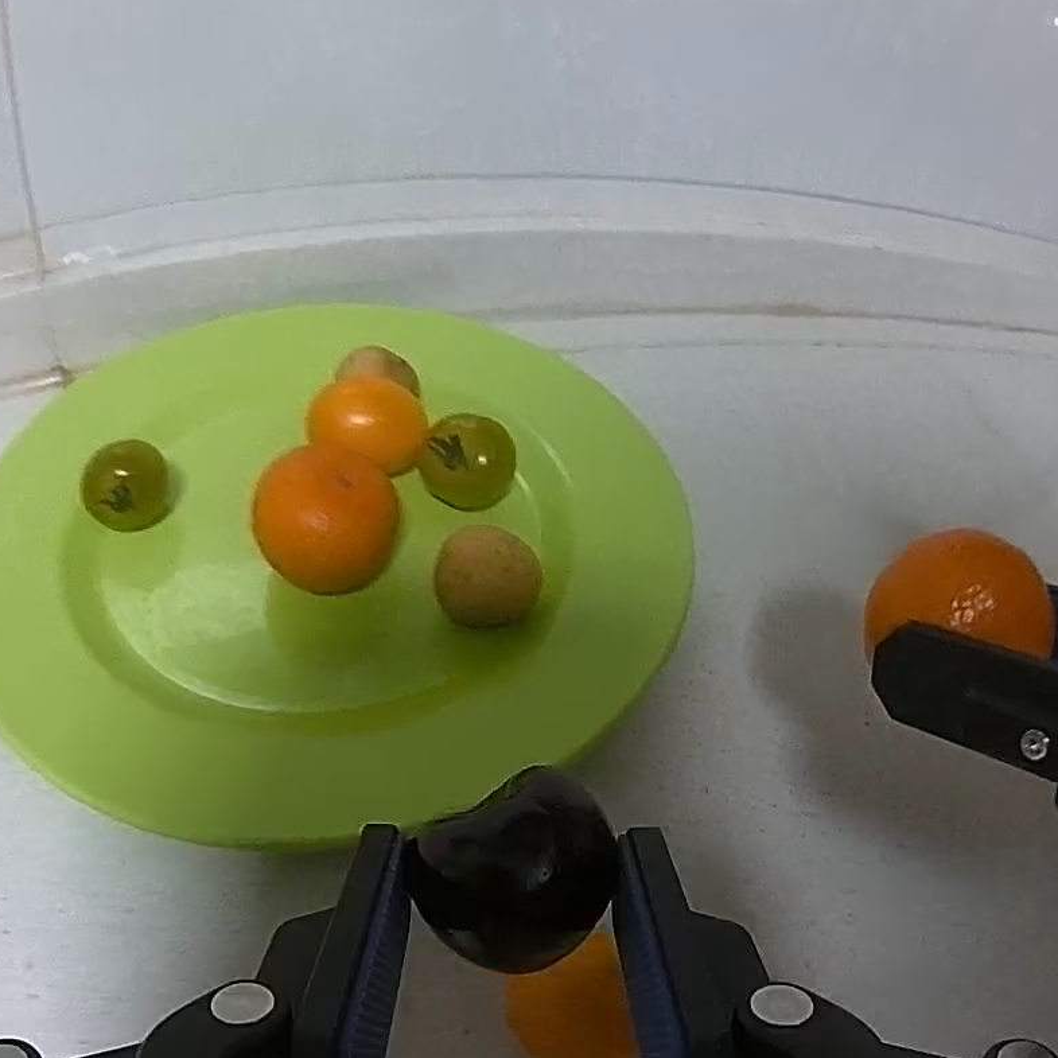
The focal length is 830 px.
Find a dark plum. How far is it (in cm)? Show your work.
Position in the image: (514, 886)
Opposite edges: (428, 928), (611, 830)
Apparent span = sqrt((611 - 428)^2 + (928 - 830)^2) = 208 px
Real span ≈ 2.9 cm
Depth = focal length * real span / apparent span = 830 * 2.9 / 208 = 11.6 cm
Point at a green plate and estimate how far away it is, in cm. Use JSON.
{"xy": [117, 657], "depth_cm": 20.4}
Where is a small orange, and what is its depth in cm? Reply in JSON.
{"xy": [571, 1020], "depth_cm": 14.6}
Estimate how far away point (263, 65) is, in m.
0.24
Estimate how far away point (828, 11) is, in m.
0.27
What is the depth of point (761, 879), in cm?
19.4
